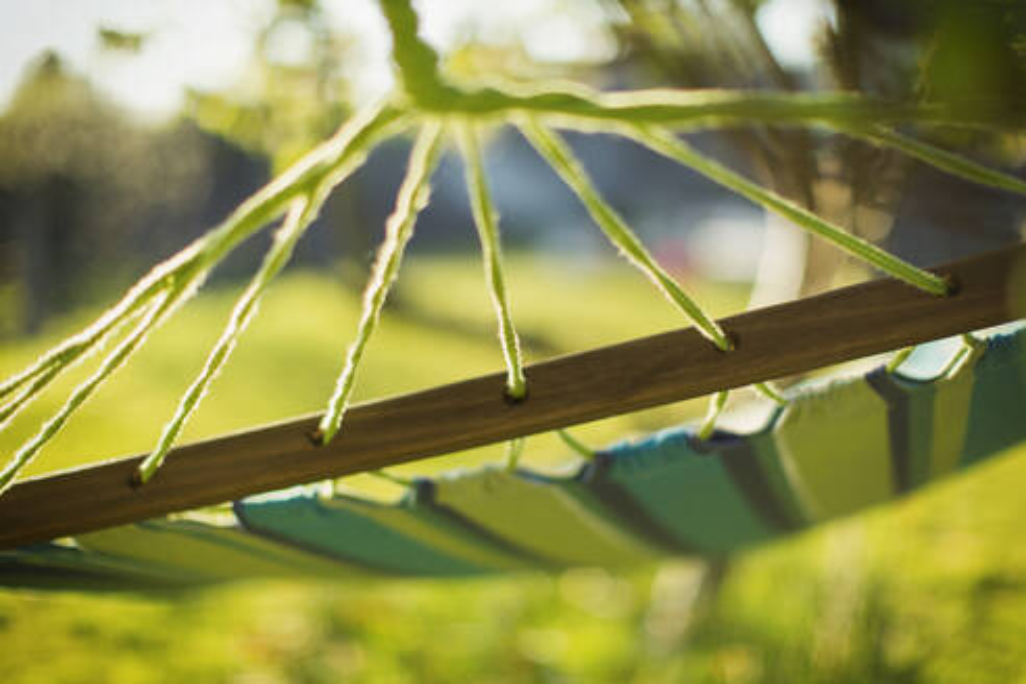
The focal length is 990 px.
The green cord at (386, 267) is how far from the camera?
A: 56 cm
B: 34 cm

A: 56 cm

